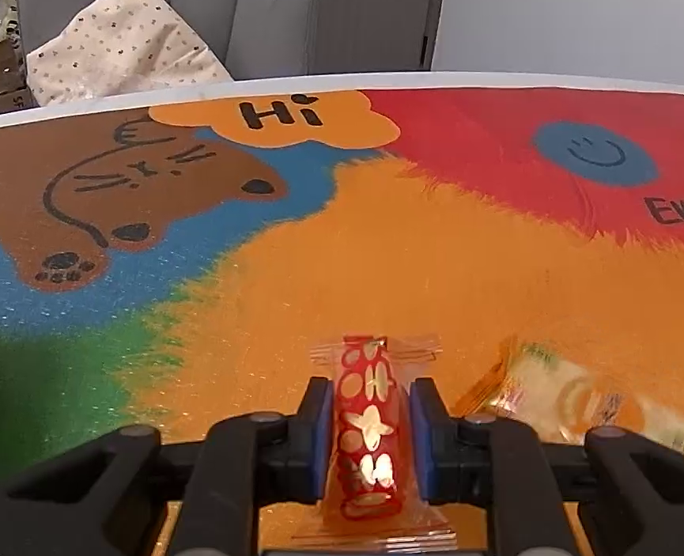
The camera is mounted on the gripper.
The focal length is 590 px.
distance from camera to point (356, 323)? ~24.0 centimetres.
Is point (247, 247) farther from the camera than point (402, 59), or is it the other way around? Point (402, 59).
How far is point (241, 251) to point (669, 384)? ~20.1 centimetres.
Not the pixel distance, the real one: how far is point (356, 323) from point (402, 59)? ~186.8 centimetres.
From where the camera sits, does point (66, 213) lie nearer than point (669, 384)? No.
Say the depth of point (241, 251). ~27.0 centimetres.
